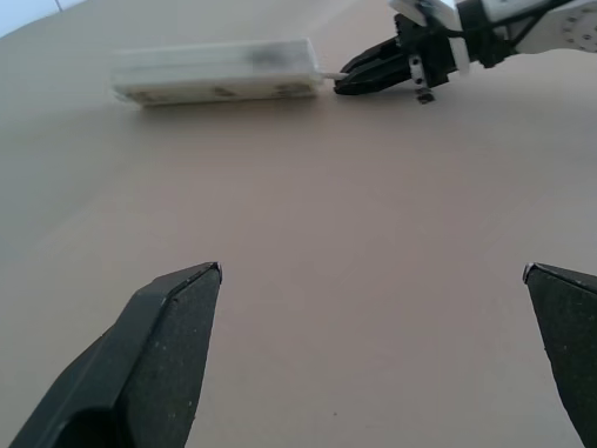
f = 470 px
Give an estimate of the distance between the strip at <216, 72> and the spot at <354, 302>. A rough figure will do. about 26 centimetres
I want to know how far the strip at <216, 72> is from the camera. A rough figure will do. about 43 centimetres
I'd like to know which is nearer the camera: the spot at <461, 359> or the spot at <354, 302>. the spot at <461, 359>
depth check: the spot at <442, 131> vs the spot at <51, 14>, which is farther the spot at <51, 14>
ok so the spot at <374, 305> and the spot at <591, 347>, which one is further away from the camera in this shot the spot at <374, 305>
